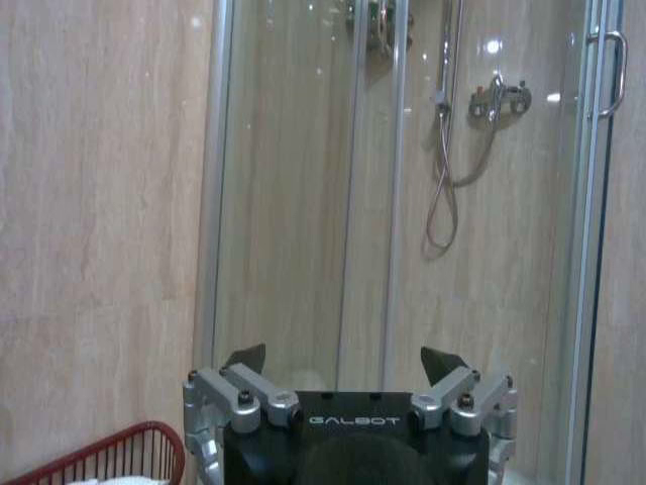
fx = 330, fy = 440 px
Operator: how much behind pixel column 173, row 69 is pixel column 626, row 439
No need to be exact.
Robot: I'd say 30 cm.
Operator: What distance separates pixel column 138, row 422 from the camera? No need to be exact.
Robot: 72 cm from the camera.
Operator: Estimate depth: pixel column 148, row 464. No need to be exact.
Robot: Approximately 72 cm.
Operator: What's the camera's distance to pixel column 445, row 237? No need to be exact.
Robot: Looks like 81 cm.
